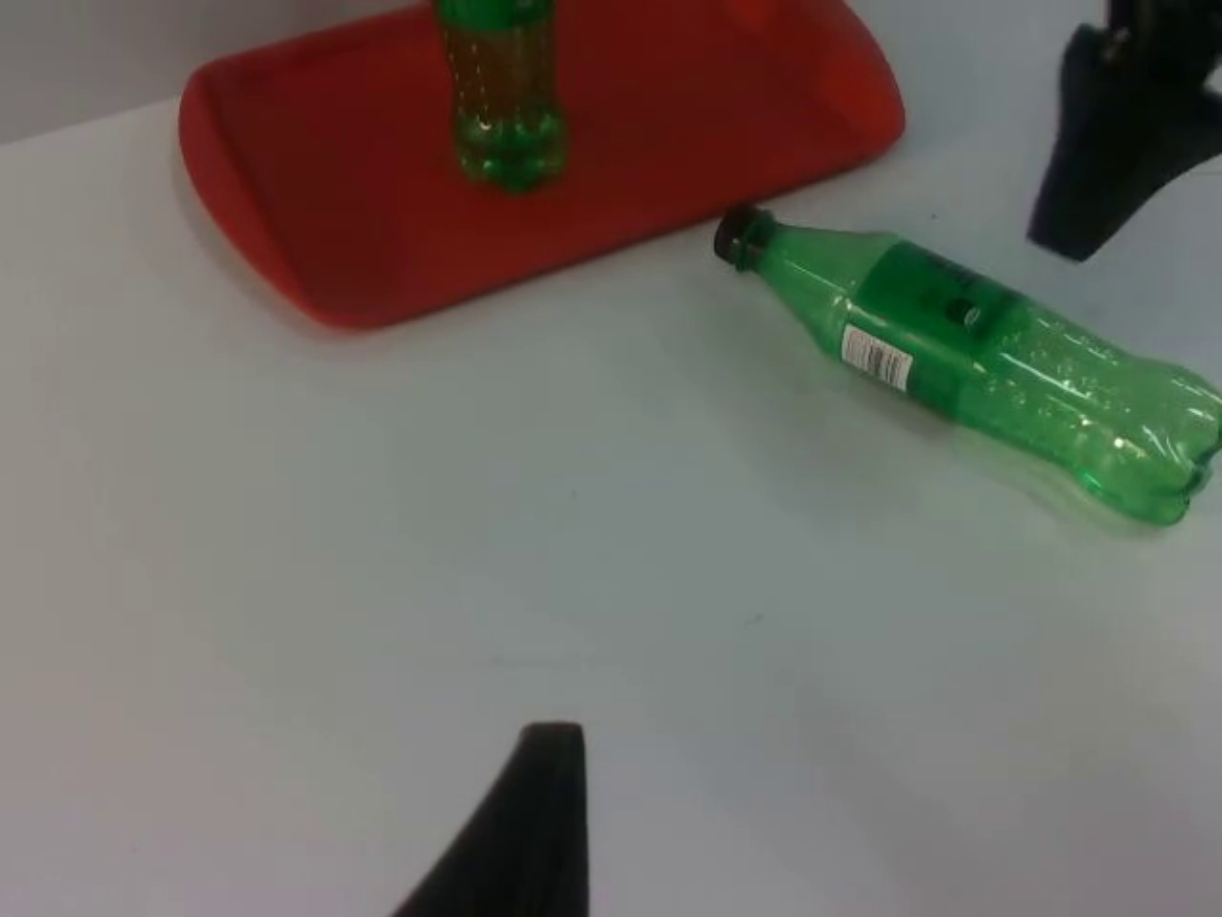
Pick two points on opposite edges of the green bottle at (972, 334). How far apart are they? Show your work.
True size ~ 5.9 cm
Endpoints: (935, 410), (998, 283)
Apparent size = sqrt((998 - 935)**2 + (410 - 283)**2) = 142 px
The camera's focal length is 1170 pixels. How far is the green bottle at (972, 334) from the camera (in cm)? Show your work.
Depth = focal length * true size / apparent size = 1170 * 5.9 / 142 = 48.6 cm
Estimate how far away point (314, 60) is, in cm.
71.1
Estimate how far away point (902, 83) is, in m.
0.700
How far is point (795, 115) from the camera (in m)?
0.674
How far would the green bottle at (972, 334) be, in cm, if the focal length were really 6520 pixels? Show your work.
Depth = focal length * true size / apparent size = 6520 * 5.9 / 142 = 270.9 cm
